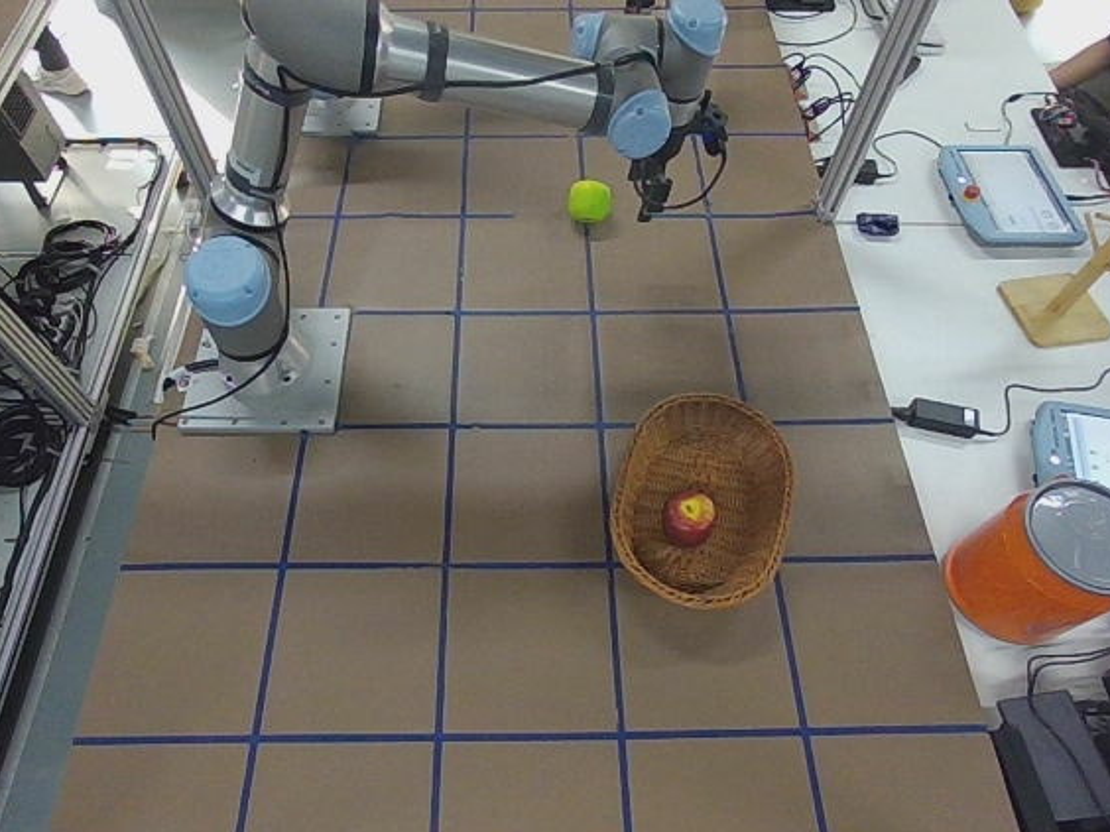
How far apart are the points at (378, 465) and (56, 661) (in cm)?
125.0
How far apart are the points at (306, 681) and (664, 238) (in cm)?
100.8
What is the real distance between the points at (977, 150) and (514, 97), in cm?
129.6
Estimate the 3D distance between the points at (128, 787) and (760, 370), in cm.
111.2
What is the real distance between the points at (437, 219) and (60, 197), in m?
1.73
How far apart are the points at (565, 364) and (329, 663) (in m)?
0.61
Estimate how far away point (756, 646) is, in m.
1.00
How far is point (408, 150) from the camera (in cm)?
151.7
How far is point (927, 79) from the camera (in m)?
1.76
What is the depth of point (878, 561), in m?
1.06
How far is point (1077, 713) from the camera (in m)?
0.95
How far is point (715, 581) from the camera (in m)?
1.03
